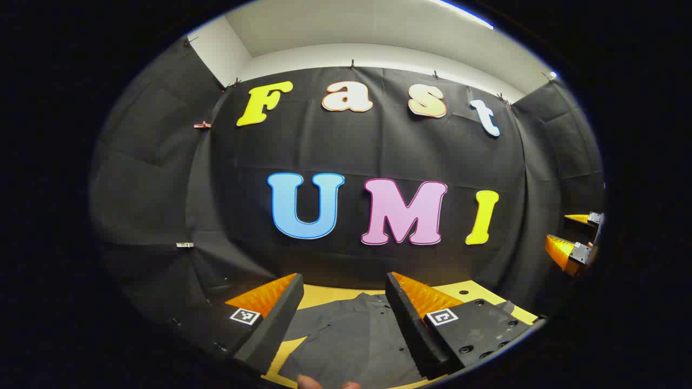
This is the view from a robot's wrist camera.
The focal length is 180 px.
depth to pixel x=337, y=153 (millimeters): 700
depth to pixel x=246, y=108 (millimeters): 703
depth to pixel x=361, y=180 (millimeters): 699
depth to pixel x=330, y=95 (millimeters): 698
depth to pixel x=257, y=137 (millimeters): 703
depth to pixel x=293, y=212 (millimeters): 710
